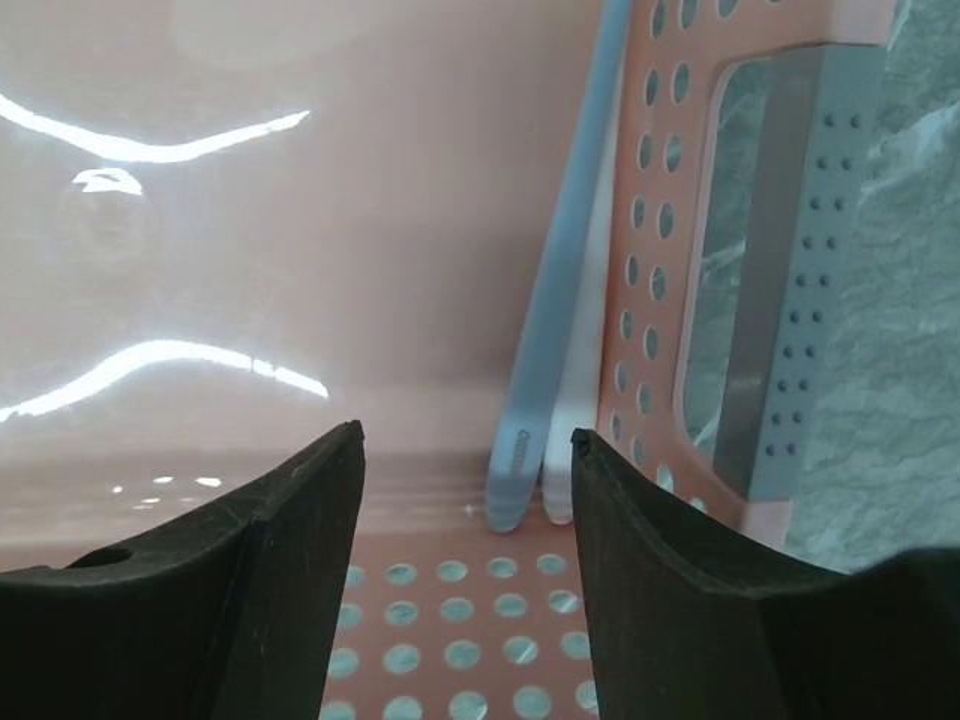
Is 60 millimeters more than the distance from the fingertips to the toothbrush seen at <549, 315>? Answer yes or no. Yes.
